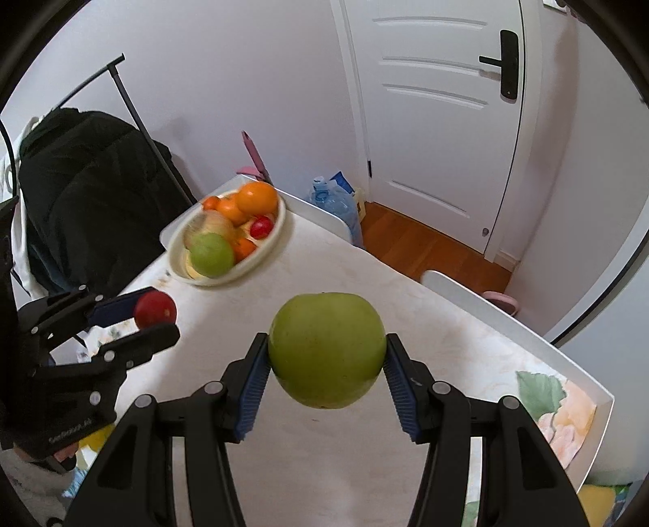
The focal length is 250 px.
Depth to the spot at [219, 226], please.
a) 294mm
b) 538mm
a

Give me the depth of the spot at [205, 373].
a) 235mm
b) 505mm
a

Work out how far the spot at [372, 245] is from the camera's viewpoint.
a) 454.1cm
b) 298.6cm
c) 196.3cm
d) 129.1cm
d

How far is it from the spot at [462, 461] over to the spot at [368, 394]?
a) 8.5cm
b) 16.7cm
b

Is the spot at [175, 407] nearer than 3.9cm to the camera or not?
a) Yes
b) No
b

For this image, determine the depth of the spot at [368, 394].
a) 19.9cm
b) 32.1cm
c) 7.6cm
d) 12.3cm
a

